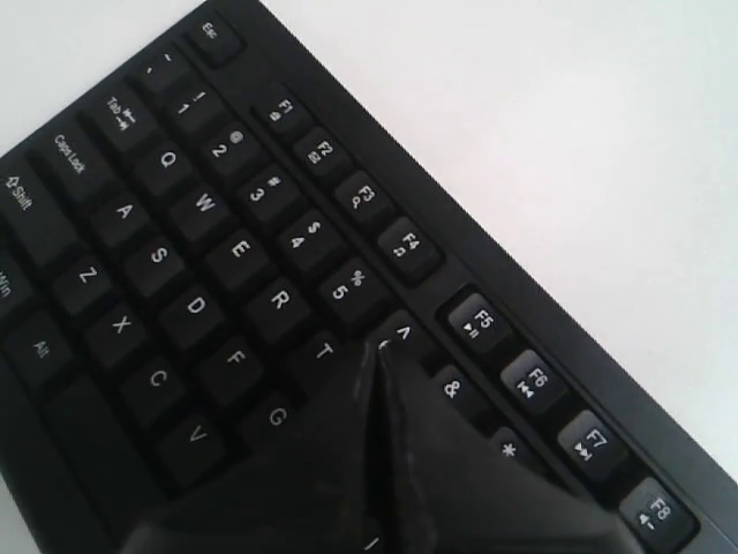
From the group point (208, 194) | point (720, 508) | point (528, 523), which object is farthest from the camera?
point (208, 194)

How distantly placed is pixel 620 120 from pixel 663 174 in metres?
0.022

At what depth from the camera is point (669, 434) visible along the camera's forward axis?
0.138 meters

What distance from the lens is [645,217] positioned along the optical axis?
17.7 cm

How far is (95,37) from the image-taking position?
0.683 feet

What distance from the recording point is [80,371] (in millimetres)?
157

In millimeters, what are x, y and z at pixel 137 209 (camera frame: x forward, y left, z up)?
(168, 68, 13)

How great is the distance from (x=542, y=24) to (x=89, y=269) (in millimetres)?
167

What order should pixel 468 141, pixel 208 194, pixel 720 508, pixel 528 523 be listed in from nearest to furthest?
pixel 528 523 → pixel 720 508 → pixel 208 194 → pixel 468 141

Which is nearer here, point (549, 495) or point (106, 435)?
point (549, 495)

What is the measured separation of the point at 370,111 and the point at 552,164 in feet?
0.204

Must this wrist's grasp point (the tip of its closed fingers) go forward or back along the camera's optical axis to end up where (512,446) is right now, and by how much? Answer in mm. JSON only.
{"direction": "forward", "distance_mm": 18}

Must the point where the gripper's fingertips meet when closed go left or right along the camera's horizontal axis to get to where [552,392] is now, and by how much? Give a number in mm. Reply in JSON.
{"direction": "right", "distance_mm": 44}

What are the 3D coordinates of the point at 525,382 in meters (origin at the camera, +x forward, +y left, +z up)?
(0.142, -0.039, -0.032)

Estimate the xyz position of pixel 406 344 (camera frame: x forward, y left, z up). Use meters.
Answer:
(0.148, -0.010, -0.024)

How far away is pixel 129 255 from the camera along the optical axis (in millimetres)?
164

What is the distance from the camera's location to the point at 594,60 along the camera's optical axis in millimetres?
194

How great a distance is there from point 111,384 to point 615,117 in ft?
0.568

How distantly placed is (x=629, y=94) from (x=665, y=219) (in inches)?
1.76

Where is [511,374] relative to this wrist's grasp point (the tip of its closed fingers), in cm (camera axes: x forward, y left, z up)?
(2.3, -3.4, 0.3)

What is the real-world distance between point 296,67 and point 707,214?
0.135m

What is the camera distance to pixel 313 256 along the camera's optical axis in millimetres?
158

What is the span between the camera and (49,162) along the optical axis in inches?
6.93

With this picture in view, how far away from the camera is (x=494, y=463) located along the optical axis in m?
0.072

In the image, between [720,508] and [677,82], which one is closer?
[720,508]

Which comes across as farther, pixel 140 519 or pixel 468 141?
pixel 468 141

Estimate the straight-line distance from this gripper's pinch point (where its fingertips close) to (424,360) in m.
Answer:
0.030
